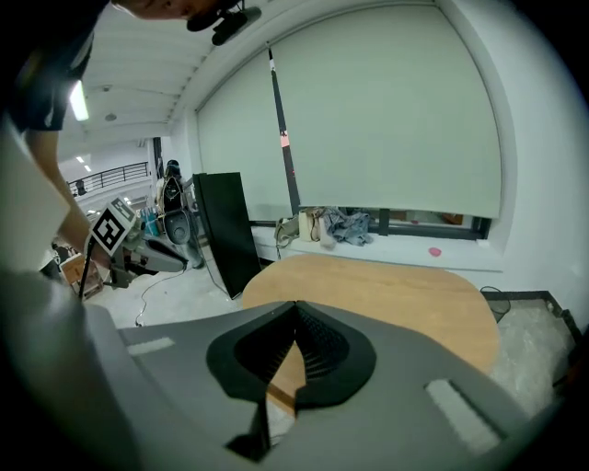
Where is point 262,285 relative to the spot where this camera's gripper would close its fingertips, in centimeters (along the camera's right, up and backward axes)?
(-14.0, -17.9, -47.1)

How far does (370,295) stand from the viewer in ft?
1.42

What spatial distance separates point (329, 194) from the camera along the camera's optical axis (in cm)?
116.5

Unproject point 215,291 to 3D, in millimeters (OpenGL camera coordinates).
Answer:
(-801, -582, -1209)

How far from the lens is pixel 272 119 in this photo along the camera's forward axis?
110.0 centimetres

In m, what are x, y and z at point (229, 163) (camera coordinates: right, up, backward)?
(-0.873, 0.911, -1.604)

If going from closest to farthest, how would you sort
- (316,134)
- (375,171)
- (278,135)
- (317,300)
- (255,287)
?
(317,300) < (255,287) < (375,171) < (316,134) < (278,135)

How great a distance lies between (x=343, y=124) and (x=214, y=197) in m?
1.10

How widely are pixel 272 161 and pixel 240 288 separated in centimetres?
125.0

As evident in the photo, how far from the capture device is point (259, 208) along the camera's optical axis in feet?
5.20

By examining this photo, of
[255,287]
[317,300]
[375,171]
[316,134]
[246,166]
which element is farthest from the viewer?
[246,166]

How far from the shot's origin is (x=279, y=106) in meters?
1.05

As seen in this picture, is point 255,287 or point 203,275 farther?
point 203,275

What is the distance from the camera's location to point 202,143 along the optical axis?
1.82 meters

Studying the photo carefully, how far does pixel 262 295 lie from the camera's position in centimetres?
51.5

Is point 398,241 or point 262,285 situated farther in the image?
point 398,241

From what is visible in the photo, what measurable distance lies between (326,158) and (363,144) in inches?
12.58

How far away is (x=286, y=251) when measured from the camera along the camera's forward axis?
1288 mm

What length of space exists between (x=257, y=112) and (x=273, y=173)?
70.0 centimetres

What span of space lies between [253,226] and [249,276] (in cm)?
80.1

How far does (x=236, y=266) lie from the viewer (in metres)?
1.12

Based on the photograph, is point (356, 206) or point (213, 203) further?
point (356, 206)

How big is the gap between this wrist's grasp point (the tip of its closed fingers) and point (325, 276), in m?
0.52

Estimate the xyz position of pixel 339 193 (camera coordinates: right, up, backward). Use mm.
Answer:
(357, 328, -1109)

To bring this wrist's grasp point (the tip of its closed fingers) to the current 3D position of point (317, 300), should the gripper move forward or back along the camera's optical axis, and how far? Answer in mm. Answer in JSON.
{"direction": "forward", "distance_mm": 354}

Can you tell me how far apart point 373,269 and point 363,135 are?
2.963 ft

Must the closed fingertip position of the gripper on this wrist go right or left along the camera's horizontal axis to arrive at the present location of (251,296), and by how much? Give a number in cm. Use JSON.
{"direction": "left", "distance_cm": 17.2}
